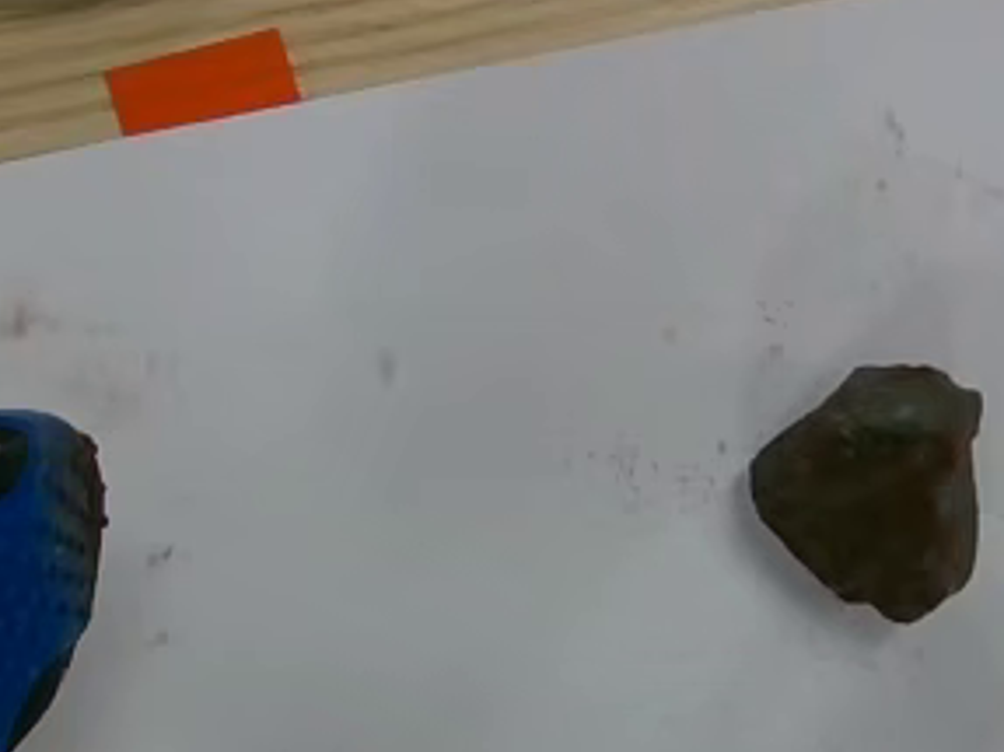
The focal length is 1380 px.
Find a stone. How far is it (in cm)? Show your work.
Pixel: (862, 484)
Edges: (809, 571), (983, 398)
Size in pixels = sqrt((983 - 809)^2 + (571 - 398)^2) = 245 px
Physical size: about 2.6 cm
Depth = focal length * physical size / size in pixels = 1380 * 2.6 / 245 = 14.6 cm
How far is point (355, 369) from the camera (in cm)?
15.7
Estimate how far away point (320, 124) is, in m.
0.154
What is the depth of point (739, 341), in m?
0.159
